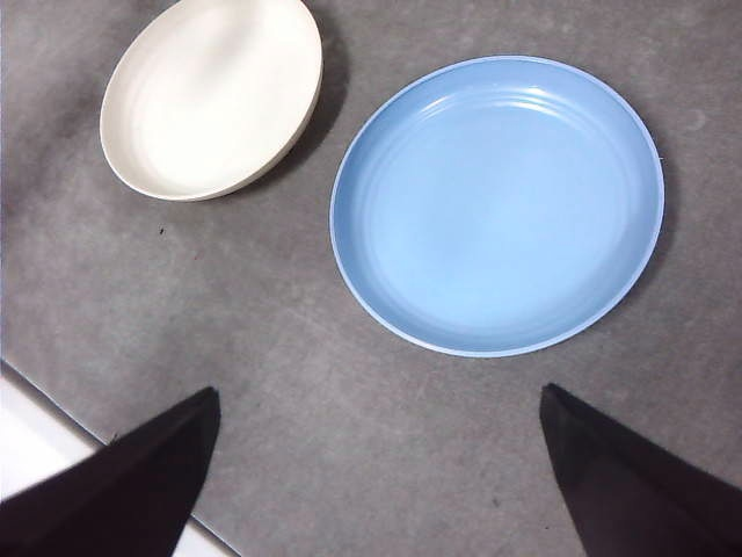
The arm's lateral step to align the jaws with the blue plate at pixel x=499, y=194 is 7.7 cm to the right.
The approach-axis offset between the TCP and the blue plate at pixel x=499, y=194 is 23.3 cm.
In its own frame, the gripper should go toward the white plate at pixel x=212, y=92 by 13.9 cm to the left and 5.7 cm up.
